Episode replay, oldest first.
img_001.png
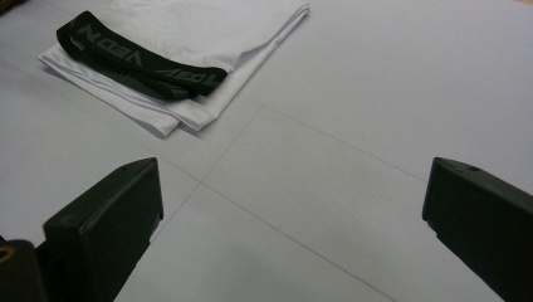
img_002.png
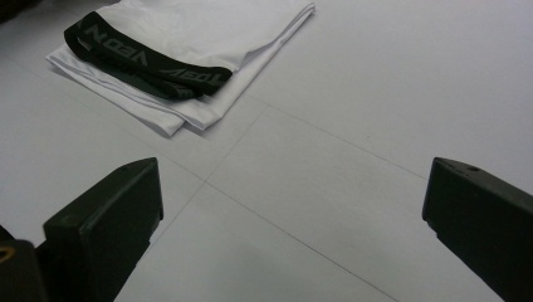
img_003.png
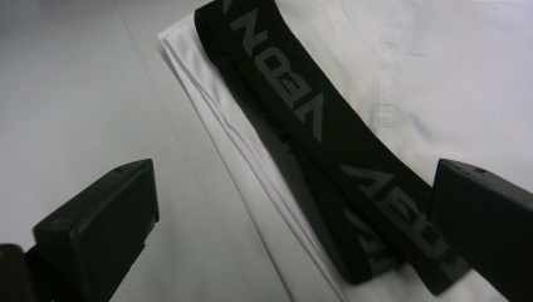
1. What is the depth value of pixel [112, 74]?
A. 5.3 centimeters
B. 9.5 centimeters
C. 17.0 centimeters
C. 17.0 centimeters
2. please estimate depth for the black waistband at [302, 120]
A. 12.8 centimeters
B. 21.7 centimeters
A. 12.8 centimeters
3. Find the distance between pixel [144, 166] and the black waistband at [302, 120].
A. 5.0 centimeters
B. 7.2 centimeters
B. 7.2 centimeters
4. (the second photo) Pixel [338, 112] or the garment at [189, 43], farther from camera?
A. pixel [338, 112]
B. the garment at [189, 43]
B. the garment at [189, 43]
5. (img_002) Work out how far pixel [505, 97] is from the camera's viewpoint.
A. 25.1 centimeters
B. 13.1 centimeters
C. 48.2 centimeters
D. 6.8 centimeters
A. 25.1 centimeters
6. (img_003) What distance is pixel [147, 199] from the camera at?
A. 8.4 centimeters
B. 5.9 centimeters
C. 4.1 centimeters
A. 8.4 centimeters
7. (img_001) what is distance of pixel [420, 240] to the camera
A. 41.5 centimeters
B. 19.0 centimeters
B. 19.0 centimeters
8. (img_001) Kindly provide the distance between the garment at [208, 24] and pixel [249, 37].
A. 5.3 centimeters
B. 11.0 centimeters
A. 5.3 centimeters
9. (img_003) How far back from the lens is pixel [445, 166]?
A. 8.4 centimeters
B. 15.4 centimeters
A. 8.4 centimeters
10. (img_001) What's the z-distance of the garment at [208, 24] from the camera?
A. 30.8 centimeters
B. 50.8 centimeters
A. 30.8 centimeters
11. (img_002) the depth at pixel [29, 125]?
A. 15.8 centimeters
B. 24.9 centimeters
B. 24.9 centimeters
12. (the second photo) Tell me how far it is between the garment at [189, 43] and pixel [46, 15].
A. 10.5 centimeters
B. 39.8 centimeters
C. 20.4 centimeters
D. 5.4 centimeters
C. 20.4 centimeters
